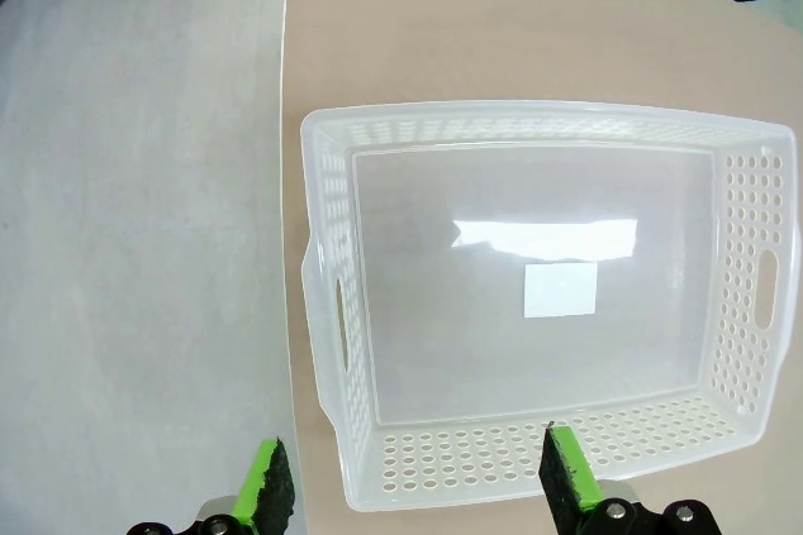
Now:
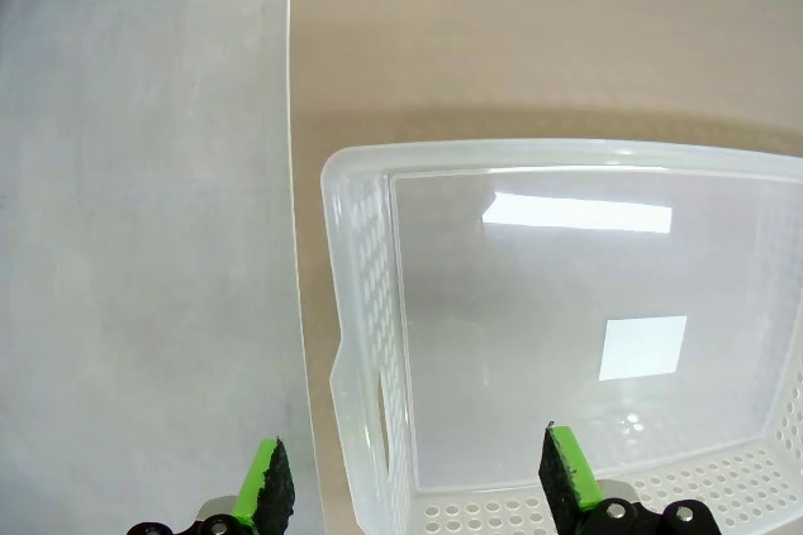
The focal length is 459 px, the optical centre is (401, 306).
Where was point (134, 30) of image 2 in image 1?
[139, 75]
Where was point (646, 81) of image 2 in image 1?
[541, 80]
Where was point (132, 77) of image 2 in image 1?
[135, 118]
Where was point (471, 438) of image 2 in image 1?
[422, 370]
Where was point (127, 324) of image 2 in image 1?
[121, 354]
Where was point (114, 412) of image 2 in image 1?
[105, 442]
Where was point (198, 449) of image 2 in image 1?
[186, 481]
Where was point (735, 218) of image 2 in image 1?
[629, 181]
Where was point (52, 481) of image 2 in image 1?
[40, 511]
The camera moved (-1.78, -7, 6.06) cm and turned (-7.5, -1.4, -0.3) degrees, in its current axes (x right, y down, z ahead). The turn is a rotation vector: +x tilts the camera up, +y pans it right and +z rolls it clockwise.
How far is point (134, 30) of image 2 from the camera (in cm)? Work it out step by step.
Same point in image 1: (139, 75)
Lens distortion: too large to triangulate
Estimated depth ~ 86.8 cm
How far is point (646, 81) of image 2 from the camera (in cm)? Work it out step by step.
Same point in image 1: (541, 80)
Lens distortion: too large to triangulate
Estimated depth ~ 17.2 cm
